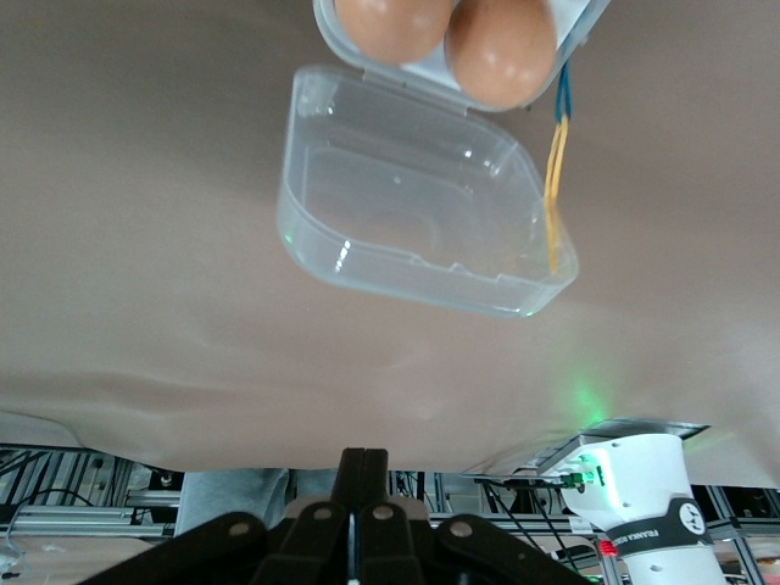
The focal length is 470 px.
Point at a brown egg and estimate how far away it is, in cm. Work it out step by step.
Position in the image: (500, 43)
Edges: (446, 54), (556, 54)
Apparent span = 556 − 446 = 110 px
Real span ≈ 4.0 cm
Depth = focal length × real span ÷ apparent span = 470 × 4.0 ÷ 110 = 17.1 cm
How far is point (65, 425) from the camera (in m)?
0.564
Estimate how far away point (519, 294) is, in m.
0.257
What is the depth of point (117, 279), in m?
0.346
